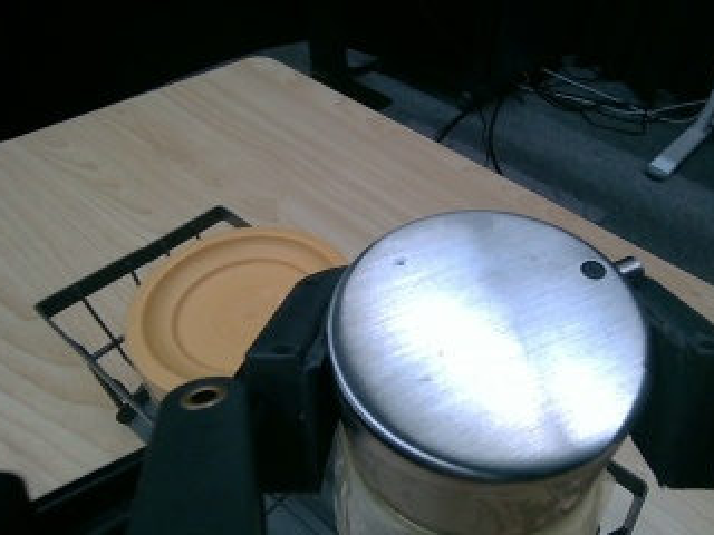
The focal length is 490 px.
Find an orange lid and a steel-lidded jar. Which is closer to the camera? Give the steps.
Orange lid: pixel (206, 302), depth ≈ 17.6 cm
Steel-lidded jar: pixel (489, 331), depth ≈ 6.7 cm
Comparison: 6.7 < 17.6
Closer to the camera: steel-lidded jar
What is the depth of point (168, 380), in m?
0.148
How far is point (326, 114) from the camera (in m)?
0.506
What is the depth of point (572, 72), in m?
2.016
